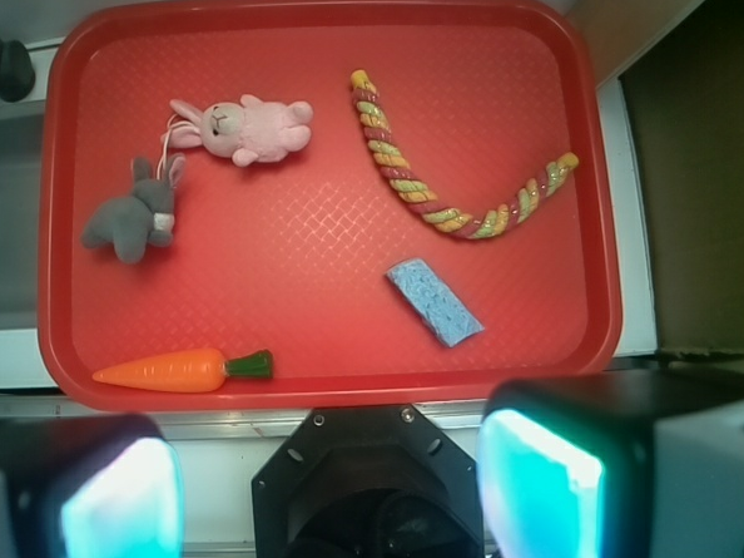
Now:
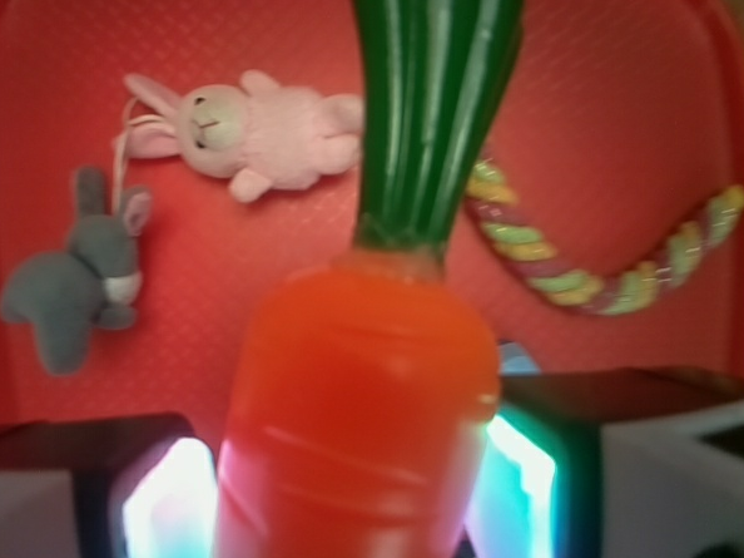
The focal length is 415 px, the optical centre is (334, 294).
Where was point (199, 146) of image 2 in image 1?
[215, 133]
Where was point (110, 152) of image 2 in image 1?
[159, 143]
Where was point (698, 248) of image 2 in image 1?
[536, 193]
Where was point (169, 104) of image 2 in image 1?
[196, 115]
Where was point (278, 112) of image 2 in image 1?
[261, 114]
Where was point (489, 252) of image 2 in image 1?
[399, 203]
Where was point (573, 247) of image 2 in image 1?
[455, 198]
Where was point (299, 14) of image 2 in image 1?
[276, 66]
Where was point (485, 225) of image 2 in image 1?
[391, 181]
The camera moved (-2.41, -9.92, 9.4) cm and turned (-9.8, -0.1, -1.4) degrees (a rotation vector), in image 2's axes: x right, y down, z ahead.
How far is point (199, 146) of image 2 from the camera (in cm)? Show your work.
Same point in image 1: (215, 133)
Lens distortion: small
Without the rotation = (215, 133) rotated by (9.8, 0.1, 1.4) degrees = (211, 41)
Parallax in y = 41 - 146 = -105 px
Pixels from centre = 41 - 294 = -253 px
Depth = (focal length * move down - pixels from centre * move ahead) / parallax = (415 * (-9.92) - (-253) * 9.4) / (-105) = (-4116.8 - (-2378.2)) / (-105) = -1738.6 / (-105) = 16.6 cm
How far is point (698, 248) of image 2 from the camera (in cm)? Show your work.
Same point in image 1: (536, 193)
Lens distortion: too large to triangulate
Depth ~ 18.4 cm
